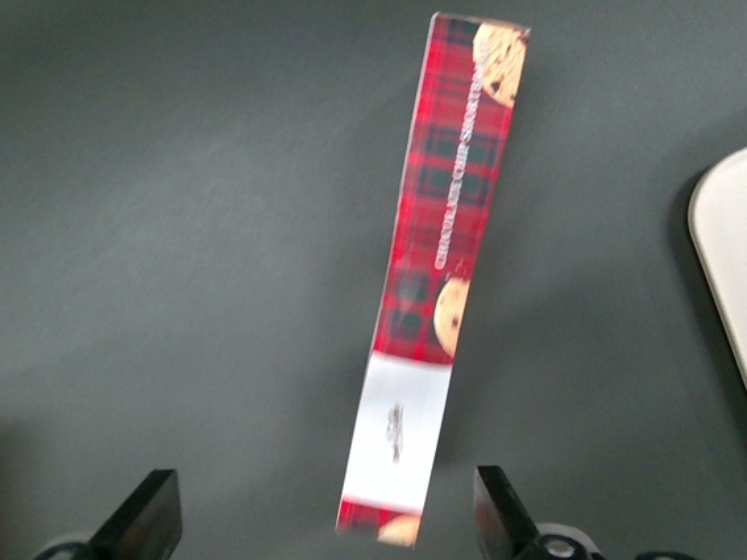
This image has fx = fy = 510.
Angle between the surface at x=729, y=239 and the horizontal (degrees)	5
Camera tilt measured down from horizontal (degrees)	82
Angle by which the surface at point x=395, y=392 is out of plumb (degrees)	89
